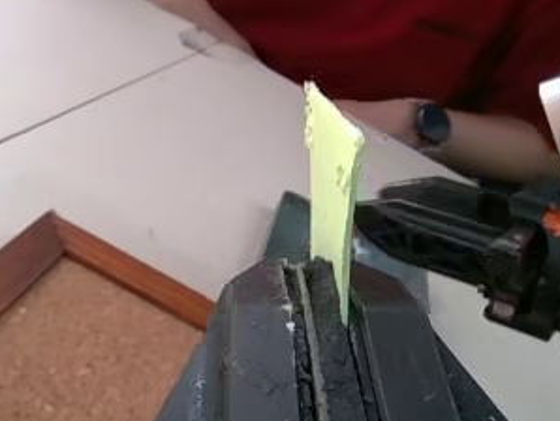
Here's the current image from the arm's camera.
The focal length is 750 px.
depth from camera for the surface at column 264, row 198 17.2 inches
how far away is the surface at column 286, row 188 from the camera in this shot 18.3 inches
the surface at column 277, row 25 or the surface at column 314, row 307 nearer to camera the surface at column 314, row 307
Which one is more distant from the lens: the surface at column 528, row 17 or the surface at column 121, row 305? the surface at column 528, row 17
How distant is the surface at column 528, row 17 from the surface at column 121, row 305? 24.0 inches
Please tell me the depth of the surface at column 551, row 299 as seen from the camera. 11.4 inches
